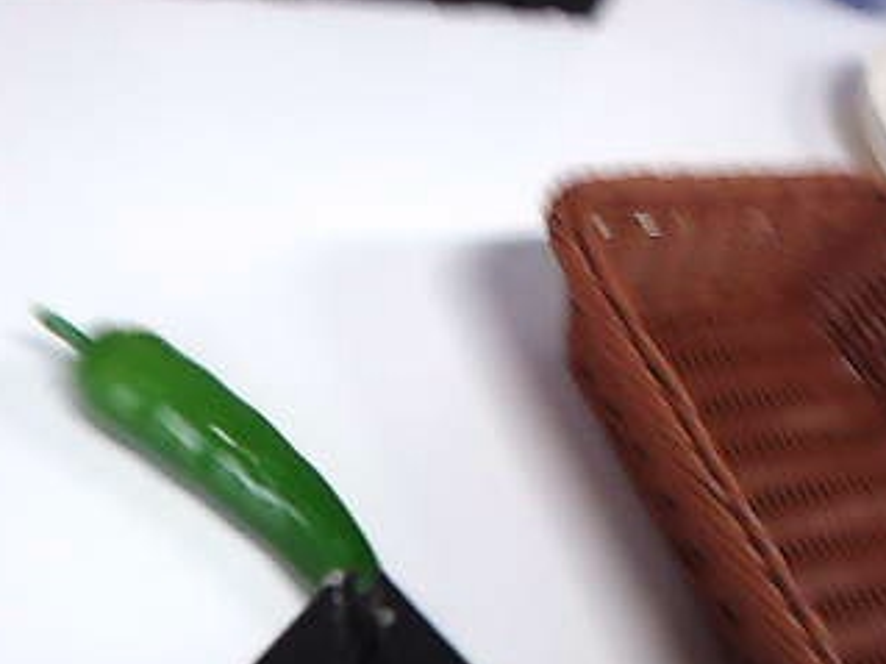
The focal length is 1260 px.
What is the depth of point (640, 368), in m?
0.395
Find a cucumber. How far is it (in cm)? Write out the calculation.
Pixel: (223, 454)
Opposite edges: (40, 309), (372, 571)
Span in pixels = sqrt((372 - 40)**2 + (571 - 309)**2) = 423 px
Physical span ~ 13.1 cm
Distance = focal length * physical span / span in pixels = 1260 * 13.1 / 423 = 39.0 cm
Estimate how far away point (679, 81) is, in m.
0.649
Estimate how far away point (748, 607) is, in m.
0.364
